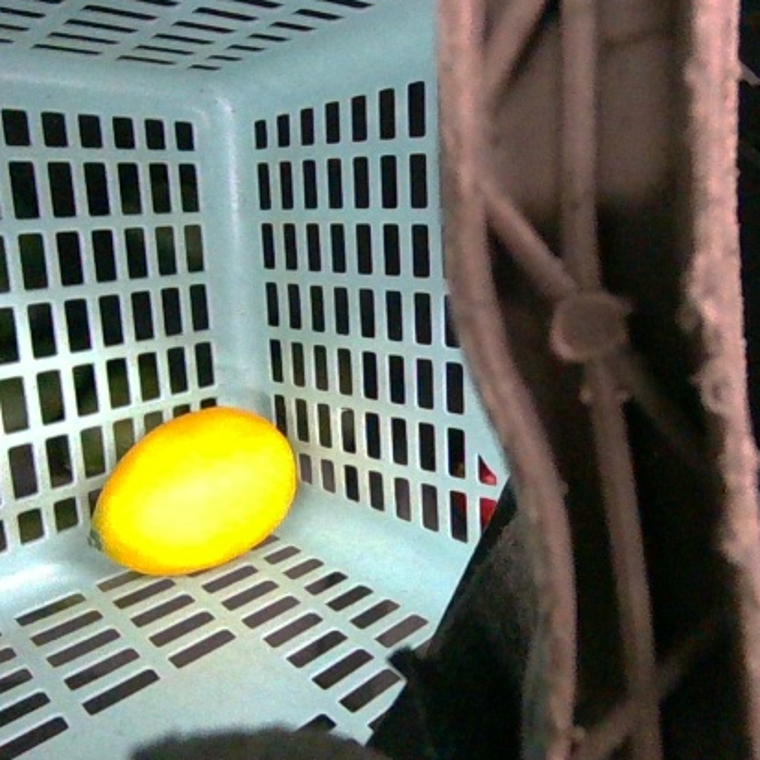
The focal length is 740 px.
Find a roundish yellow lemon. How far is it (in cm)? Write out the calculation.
Location: (194, 489)
Edge pixels: (159, 426), (226, 561)
Apparent size = sqrt((226 - 159)**2 + (561 - 426)**2) = 151 px
True size ~ 6.3 cm
Distance from the camera = focal length * true size / apparent size = 740 * 6.3 / 151 = 30.9 cm
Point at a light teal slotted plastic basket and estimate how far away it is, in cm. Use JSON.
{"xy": [58, 144], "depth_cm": 27.6}
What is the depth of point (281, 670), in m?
0.26
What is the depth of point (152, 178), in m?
0.30
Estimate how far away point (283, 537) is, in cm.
32.3
